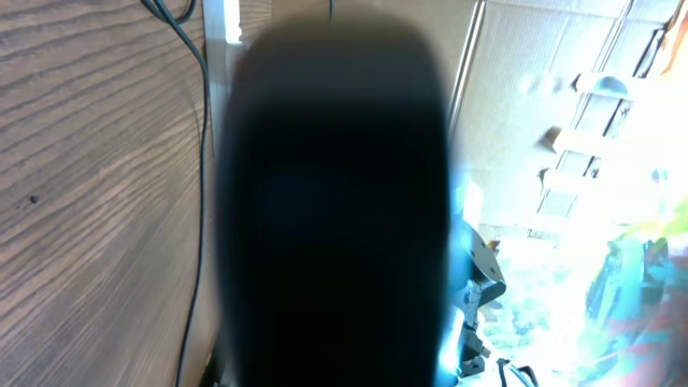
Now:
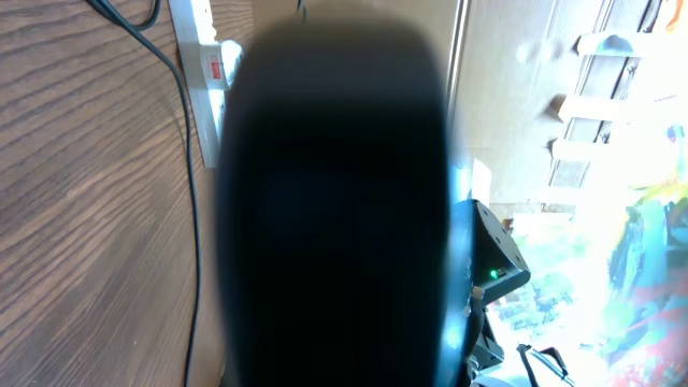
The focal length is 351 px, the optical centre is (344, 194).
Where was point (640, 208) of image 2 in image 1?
[620, 243]
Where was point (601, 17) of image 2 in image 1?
[600, 59]
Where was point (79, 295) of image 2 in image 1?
[97, 267]
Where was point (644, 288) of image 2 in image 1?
[618, 321]
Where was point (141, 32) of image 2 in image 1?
[179, 25]
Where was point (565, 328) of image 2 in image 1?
[540, 352]
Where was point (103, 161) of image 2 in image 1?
[132, 144]
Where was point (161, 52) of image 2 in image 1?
[194, 45]
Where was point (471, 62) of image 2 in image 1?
[475, 87]
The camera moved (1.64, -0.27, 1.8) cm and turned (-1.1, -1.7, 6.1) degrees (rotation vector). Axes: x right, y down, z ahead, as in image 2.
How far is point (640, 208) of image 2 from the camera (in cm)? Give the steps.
Same point in image 1: (620, 243)
Lens distortion: small
Without the rotation = (620, 243) rotated by (1.1, 1.7, -6.1) degrees = (640, 206)
Shift in y = 206 - 208 = -2 px, too small to triangulate
Estimated depth ≈ 102.2 cm
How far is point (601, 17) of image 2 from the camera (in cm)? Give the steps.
Same point in image 1: (600, 59)
Lens distortion: small
Without the rotation = (600, 59) rotated by (1.1, 1.7, -6.1) degrees = (602, 20)
Shift in y = 20 - 17 = 3 px, too small to triangulate
Estimated depth ≈ 75.1 cm
